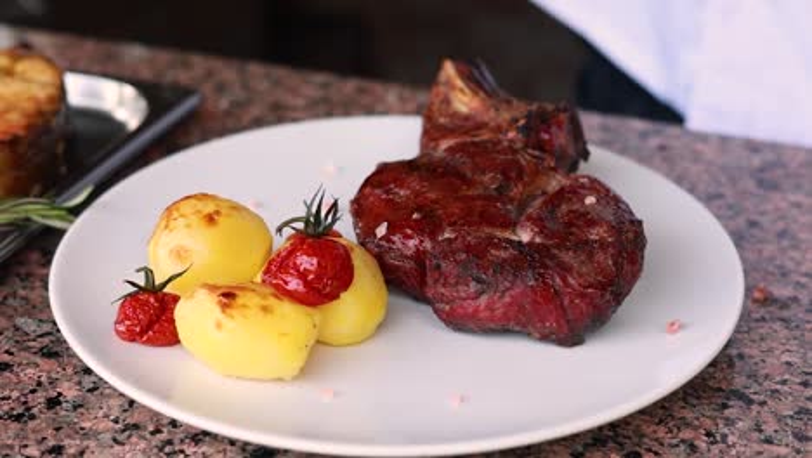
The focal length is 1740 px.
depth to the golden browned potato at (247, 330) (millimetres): 629
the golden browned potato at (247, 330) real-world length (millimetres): 51
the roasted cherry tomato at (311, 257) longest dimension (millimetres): 43
